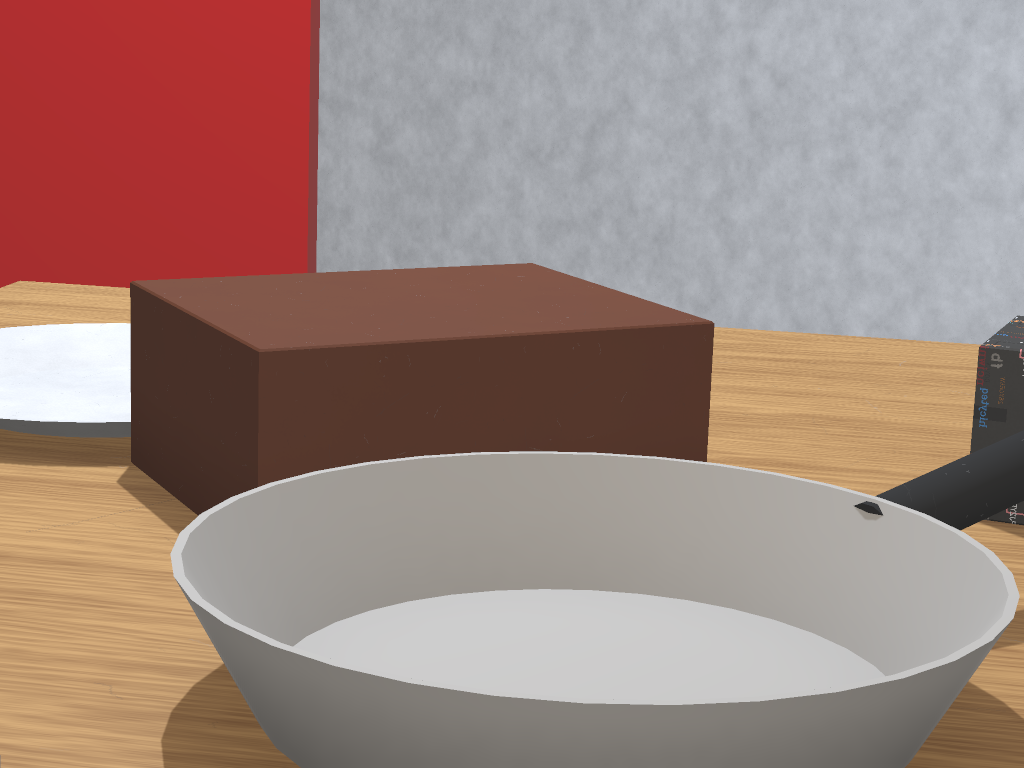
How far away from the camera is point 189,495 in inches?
30.69

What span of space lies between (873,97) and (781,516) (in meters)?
3.22

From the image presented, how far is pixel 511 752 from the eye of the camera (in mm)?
487

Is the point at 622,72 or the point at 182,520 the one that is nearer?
the point at 182,520

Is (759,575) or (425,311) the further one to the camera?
(425,311)

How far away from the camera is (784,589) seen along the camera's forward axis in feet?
2.19

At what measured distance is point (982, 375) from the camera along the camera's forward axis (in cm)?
79.6

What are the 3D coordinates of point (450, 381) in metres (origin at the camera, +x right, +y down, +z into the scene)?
(-0.022, -0.001, 0.737)

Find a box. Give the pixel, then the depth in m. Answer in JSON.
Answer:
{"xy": [402, 372], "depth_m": 0.727}

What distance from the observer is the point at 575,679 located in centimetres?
60.4

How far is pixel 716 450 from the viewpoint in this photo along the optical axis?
0.90m

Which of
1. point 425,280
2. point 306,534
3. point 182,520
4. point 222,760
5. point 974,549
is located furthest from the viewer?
point 425,280

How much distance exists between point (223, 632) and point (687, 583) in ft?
0.68

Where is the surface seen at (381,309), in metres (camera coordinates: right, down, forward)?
(-0.050, -0.029, 0.785)

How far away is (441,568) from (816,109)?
3.32 meters

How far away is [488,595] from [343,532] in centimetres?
5.4

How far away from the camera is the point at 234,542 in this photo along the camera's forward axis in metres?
0.62

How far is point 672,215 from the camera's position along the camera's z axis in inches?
164.92
